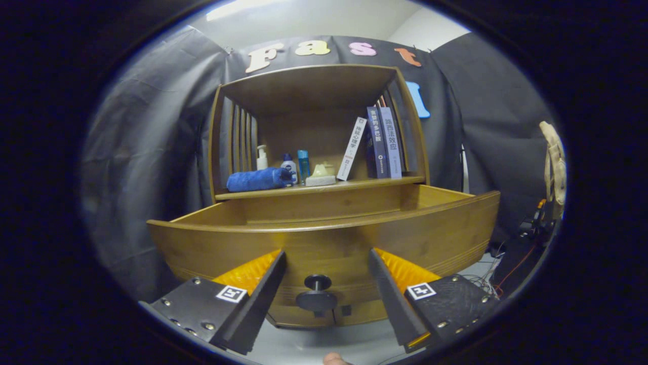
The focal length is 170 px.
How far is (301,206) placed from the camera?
47.3 centimetres

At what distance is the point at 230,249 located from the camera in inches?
5.51

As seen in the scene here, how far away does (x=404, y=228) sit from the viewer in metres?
0.15

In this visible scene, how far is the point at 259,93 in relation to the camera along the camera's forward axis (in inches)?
17.06

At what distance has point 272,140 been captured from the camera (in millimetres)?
679

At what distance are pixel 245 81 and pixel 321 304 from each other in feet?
1.89

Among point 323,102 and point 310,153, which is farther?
point 310,153

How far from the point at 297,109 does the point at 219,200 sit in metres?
0.52

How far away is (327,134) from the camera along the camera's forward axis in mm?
684

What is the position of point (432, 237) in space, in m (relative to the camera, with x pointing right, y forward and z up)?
(0.116, 0.149, -0.061)

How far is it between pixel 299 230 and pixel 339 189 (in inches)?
8.67

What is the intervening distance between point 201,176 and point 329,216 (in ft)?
2.24

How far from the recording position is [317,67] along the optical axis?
1.082 ft

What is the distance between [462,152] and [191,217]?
1.34 metres

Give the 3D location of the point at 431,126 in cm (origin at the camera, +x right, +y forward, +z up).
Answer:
(59.3, 74.7, 40.7)

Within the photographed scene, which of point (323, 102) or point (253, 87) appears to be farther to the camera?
point (323, 102)

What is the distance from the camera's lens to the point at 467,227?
152mm

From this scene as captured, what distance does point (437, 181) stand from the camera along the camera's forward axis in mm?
785

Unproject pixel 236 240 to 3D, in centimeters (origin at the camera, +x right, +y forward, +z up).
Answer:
(-9.0, 13.9, -5.7)

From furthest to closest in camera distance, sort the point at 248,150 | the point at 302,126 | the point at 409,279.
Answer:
the point at 302,126 > the point at 248,150 > the point at 409,279

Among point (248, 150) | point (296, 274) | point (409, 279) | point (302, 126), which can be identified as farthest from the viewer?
point (302, 126)

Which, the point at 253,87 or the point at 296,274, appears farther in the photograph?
the point at 253,87

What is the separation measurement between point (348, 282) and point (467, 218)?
171 mm
